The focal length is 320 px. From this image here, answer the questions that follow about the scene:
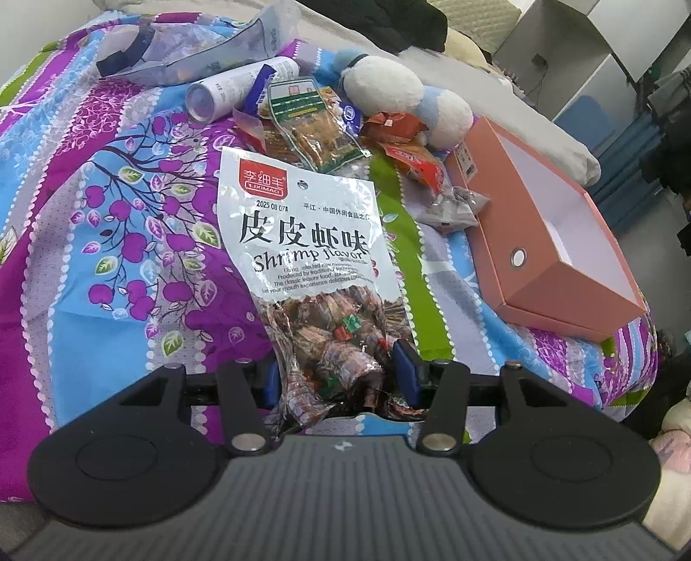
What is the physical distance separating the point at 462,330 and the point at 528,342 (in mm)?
116

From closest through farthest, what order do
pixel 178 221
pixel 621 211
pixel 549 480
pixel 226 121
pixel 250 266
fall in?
1. pixel 549 480
2. pixel 250 266
3. pixel 178 221
4. pixel 226 121
5. pixel 621 211

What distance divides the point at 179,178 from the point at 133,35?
25.8 cm

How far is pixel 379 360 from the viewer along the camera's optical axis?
5.83 inches

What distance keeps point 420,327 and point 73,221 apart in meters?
0.327

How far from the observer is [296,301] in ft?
0.504

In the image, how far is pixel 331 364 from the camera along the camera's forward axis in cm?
13.8

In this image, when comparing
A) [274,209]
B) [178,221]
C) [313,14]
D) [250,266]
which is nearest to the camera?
[250,266]

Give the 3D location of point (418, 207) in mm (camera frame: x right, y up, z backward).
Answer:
(98, 87, -423)

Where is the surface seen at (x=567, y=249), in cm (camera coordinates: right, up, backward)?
(48.7, 5.0, -59.2)

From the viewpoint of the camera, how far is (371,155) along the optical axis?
443 mm

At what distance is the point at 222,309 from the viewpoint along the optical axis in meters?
0.236

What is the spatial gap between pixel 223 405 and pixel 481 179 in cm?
45.5

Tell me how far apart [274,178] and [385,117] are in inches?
12.45

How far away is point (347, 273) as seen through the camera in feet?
0.577

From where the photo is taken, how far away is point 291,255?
166mm

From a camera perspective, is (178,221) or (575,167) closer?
(178,221)

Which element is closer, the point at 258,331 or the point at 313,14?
the point at 258,331

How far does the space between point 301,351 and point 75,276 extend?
0.188 meters

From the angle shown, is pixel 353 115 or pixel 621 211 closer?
pixel 353 115

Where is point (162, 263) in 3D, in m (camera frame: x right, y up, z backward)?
(-0.147, 0.007, -0.231)

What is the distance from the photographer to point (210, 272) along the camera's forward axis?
0.821 ft

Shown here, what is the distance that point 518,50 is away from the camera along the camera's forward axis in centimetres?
163.2
